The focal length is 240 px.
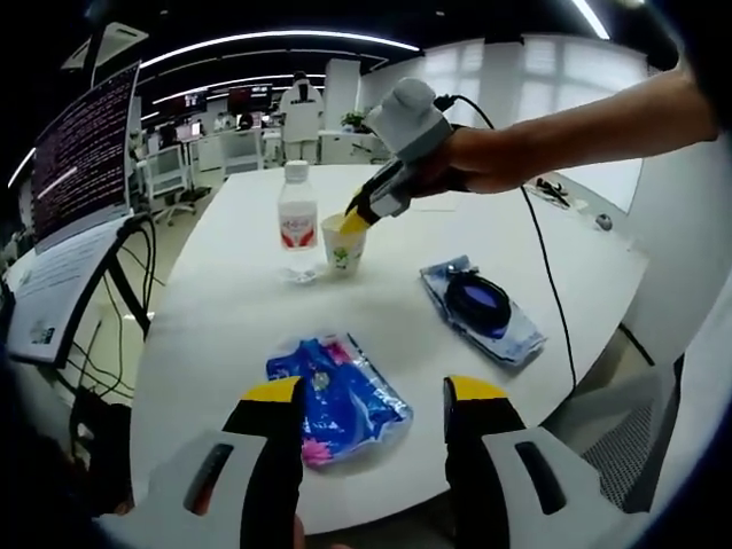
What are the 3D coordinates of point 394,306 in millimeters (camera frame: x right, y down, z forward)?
(40, 45, 340)

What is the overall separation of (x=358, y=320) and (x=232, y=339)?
0.168m

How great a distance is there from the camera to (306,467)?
16.2 centimetres

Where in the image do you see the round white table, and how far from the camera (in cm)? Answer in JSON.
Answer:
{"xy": [228, 310], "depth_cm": 30.4}

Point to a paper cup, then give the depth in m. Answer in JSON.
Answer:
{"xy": [342, 244], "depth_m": 0.350}

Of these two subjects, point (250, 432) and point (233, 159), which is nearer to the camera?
point (250, 432)

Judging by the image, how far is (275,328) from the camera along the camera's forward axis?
0.290 metres

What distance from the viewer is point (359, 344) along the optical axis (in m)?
0.283

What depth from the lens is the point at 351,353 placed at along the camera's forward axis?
0.885 ft

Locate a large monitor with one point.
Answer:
(88,147)

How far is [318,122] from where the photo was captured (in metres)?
2.345

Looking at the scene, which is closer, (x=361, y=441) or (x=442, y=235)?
(x=361, y=441)

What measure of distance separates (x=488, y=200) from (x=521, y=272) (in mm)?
539

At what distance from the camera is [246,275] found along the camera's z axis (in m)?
0.367

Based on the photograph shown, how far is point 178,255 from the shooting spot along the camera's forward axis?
1690 millimetres

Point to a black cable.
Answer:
[549,274]

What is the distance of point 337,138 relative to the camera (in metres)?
2.819

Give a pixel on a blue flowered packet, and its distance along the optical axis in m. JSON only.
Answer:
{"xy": [335, 395], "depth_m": 0.214}

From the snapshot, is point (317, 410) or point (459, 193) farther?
point (459, 193)

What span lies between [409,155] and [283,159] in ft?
9.482

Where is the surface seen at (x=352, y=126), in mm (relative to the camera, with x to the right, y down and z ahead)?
(-214, -2208, 3153)

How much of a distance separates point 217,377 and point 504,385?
0.337 m

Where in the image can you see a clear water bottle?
(298, 221)
